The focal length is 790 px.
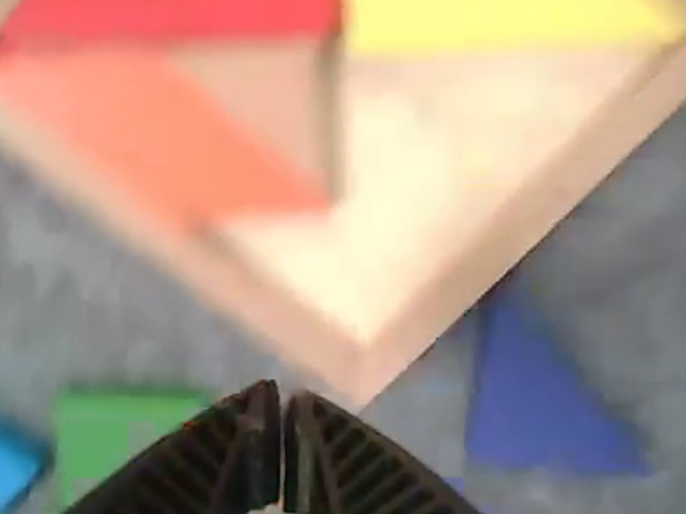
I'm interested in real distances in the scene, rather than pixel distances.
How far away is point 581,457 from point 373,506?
4.46 inches

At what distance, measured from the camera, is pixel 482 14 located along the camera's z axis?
0.165m

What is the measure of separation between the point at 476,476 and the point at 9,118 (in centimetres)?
14.3

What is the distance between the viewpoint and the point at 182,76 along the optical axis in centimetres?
16.6

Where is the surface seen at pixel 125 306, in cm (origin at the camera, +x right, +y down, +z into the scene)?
(-5.2, 1.2, 18.8)

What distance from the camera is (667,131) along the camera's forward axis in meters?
0.184

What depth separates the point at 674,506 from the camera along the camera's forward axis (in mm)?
217

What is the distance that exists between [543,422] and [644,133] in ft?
0.236

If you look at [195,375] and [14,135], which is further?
[195,375]

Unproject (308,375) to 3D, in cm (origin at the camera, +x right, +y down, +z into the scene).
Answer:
(-0.8, 2.9, 19.7)

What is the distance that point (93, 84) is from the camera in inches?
6.47

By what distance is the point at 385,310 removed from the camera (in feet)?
0.620

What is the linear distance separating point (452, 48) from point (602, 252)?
0.062m

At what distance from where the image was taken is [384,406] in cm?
20.1

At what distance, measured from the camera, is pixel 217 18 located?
160mm

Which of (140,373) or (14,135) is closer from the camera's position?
(14,135)

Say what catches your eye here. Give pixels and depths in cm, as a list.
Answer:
- tray (562, 194): 17.9 cm
- dark blue triangle (536, 394): 19.4 cm
